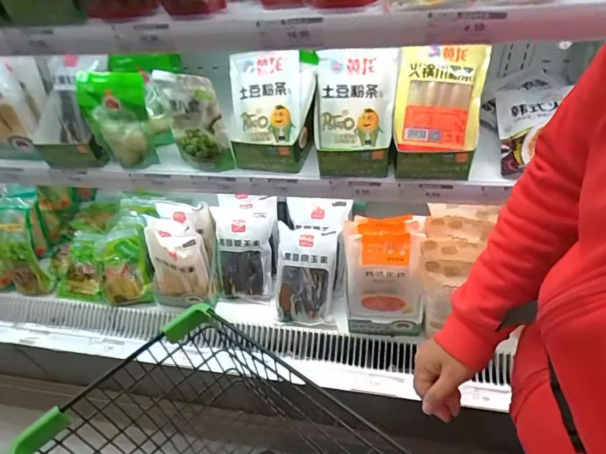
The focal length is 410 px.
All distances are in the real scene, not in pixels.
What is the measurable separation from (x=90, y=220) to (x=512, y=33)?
116.9 centimetres

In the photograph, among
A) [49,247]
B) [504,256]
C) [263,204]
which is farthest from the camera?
[49,247]

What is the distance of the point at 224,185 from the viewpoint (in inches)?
34.36

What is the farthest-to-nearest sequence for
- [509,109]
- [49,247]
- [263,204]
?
[49,247]
[263,204]
[509,109]

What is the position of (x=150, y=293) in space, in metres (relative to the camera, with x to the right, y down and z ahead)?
(-0.401, 0.175, 1.086)

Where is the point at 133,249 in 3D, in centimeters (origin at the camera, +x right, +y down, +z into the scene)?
(-45.5, 6.2, 111.1)

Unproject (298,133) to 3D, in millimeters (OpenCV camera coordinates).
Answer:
(-8, -181, 801)

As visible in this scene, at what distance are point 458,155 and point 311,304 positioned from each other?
48.6 centimetres

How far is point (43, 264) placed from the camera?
118.6cm

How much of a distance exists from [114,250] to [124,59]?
497mm

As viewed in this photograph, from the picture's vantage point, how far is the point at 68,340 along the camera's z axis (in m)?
1.050

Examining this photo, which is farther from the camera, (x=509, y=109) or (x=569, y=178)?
(x=509, y=109)

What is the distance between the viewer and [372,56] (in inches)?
28.80

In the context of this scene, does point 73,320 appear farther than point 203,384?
Yes

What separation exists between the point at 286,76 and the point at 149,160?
1.134ft

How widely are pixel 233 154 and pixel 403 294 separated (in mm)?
484

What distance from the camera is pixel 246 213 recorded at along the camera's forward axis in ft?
3.361

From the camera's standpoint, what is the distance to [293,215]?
103.0cm

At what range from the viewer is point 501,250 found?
459 millimetres

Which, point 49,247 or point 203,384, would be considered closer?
point 203,384

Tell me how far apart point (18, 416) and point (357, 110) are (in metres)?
1.480

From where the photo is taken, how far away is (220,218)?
1.049 m

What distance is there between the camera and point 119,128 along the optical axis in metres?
0.850
